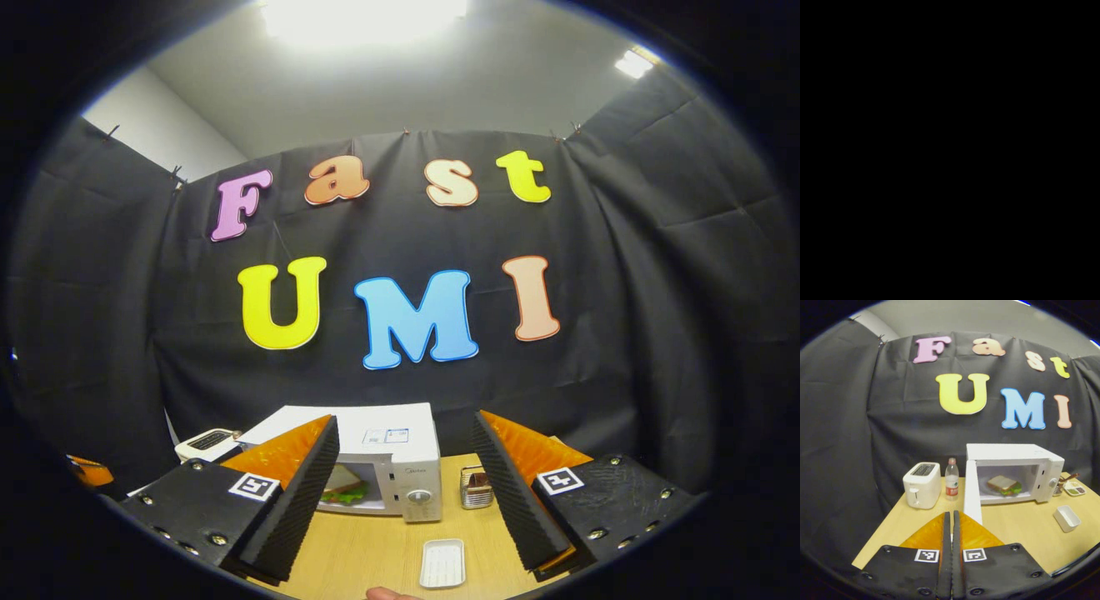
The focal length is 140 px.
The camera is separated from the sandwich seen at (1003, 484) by 602 millimetres.
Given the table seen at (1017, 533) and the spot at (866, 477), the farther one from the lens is the spot at (866, 477).
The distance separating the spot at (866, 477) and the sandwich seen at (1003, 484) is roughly 818 millimetres.
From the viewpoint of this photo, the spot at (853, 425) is 628 millimetres away.
